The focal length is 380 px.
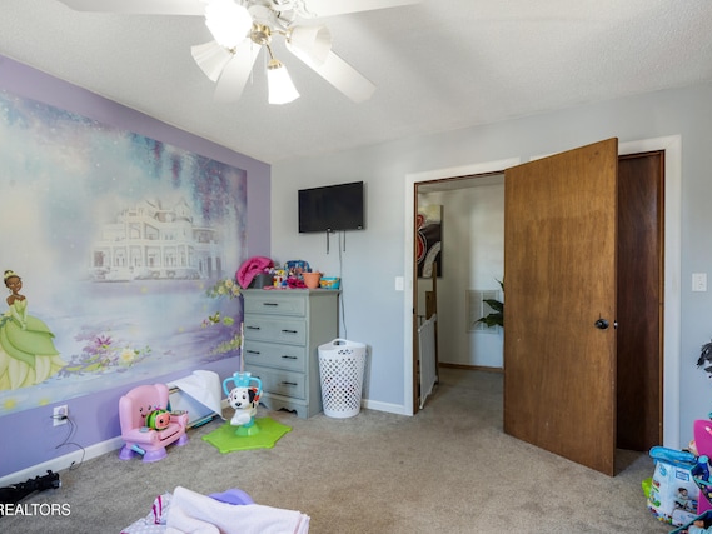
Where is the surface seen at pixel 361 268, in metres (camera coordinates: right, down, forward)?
(0.04, 0.01, 3.33)

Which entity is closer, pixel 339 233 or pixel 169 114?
pixel 169 114

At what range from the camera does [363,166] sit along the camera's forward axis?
332 centimetres

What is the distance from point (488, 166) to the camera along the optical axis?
2.81 m

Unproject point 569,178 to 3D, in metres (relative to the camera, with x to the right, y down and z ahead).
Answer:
(1.31, -0.55, 2.30)

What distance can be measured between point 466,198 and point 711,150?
2.70 metres

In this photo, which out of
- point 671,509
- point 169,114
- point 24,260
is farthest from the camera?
point 169,114

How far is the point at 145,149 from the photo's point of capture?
2675 mm

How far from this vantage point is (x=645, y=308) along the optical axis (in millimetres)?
2393

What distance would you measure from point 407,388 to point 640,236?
1.96 metres

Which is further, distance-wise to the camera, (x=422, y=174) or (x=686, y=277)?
(x=422, y=174)

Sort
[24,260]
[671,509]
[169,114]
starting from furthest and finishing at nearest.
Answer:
[169,114] > [24,260] > [671,509]

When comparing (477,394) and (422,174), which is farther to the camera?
(477,394)

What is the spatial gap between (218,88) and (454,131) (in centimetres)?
192

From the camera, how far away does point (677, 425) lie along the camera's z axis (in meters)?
2.23

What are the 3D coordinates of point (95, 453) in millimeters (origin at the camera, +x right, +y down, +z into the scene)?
(-1616, 1157, 2352)

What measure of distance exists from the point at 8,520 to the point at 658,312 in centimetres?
366

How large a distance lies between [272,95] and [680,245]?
2.43 m

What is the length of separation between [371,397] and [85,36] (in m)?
3.01

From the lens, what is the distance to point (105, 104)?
2430 millimetres

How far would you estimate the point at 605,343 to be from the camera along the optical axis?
213 centimetres

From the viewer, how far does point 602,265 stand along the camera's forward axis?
214 centimetres

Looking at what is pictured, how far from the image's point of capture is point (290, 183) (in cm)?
370
